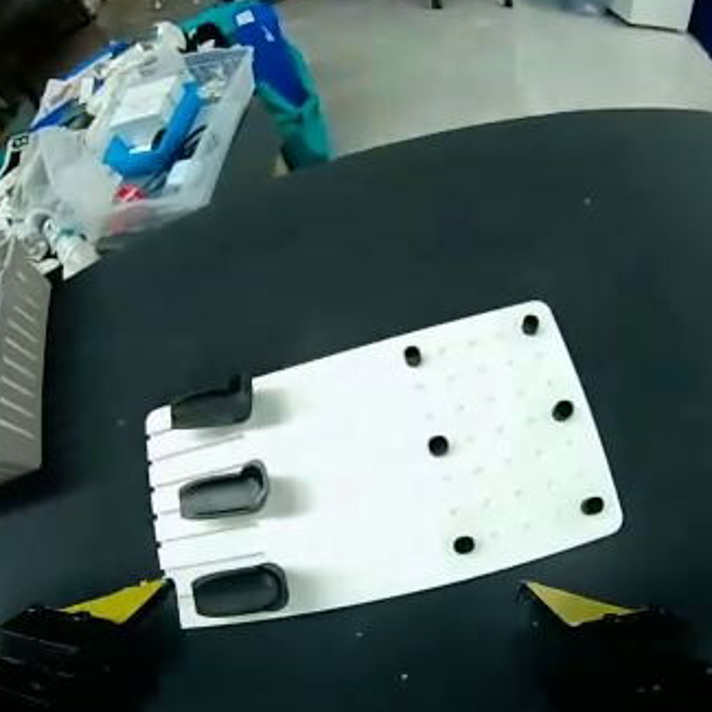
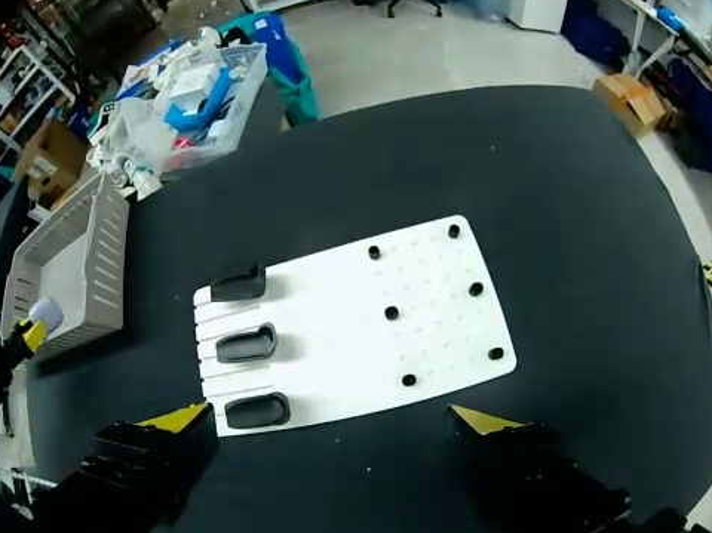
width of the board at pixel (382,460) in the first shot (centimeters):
15.9
